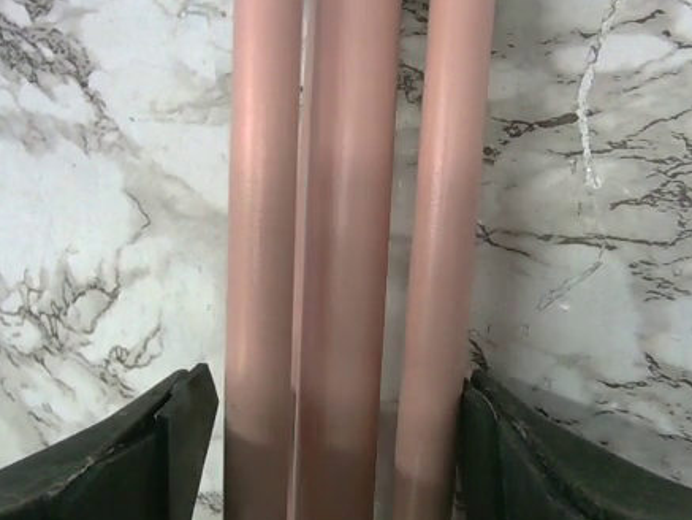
Work out whether the spot at [631, 294] or the spot at [209, 160] is the more distant one.
The spot at [209, 160] is further away.
Camera-to-spot at [676, 99] range (cm)?
Somewhere near 13.1 centimeters.
Check whether the distance from the camera to the spot at [467, 444] exceeds 7 centimeters. (yes/no)
yes
What's the z-distance of the spot at [117, 5] from the camera (cm)?
I'd say 22.2 centimeters.
